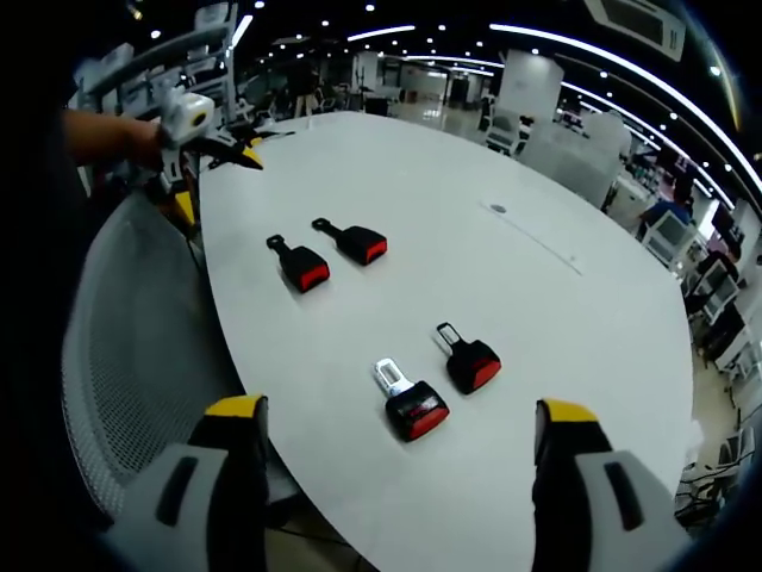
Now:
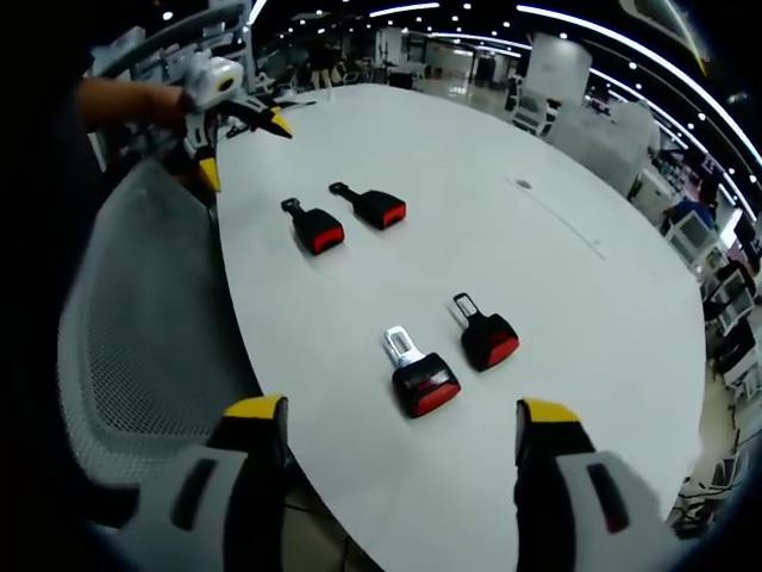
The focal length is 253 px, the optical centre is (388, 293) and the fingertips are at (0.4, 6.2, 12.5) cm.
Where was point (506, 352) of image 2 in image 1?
[489, 374]
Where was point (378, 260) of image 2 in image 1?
[362, 296]
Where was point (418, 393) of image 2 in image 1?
[411, 419]
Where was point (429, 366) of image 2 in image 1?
[418, 393]
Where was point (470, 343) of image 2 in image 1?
[455, 369]
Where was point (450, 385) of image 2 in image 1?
[440, 409]
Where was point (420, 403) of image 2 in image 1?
[414, 427]
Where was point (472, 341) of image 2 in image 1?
[456, 367]
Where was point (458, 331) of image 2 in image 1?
[443, 359]
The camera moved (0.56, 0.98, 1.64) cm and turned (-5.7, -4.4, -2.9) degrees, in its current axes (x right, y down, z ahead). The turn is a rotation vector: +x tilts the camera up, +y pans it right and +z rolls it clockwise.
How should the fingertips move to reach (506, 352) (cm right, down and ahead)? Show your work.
Match in image 1: (489, 374)
Lens distortion: small
Corrected for the turn = (489, 374) rotated by (5.7, 4.4, 2.9) degrees = (505, 355)
Parallax in y = 355 - 352 = 3 px, too small to triangulate
Depth ≈ 22.8 cm
Right of the camera ≈ 11.8 cm
Down from the camera ≈ 5.9 cm
From the fingertips = (right, down, depth) - fingertips = (11.8, 5.9, 22.8) - (0.4, 6.2, 12.5) = (11.4, -0.3, 10.3) cm
Would the fingertips close on that exact spot? no
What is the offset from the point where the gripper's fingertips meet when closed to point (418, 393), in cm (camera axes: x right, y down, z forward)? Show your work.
Match in image 1: (411, 419)
Lens distortion: small
Corrected for the turn = (411, 419) rotated by (5.7, 4.4, 2.9) degrees = (424, 391)
Parallax in x = 424 - 418 = 6 px, too small to triangulate
Depth ≈ 19.7 cm
Right of the camera ≈ 2.5 cm
Down from the camera ≈ 8.3 cm
From the fingertips = (right, down, depth) - fingertips = (2.5, 8.3, 19.7) - (0.4, 6.2, 12.5) = (2.1, 2.1, 7.2) cm
Would the fingertips close on that exact spot? no
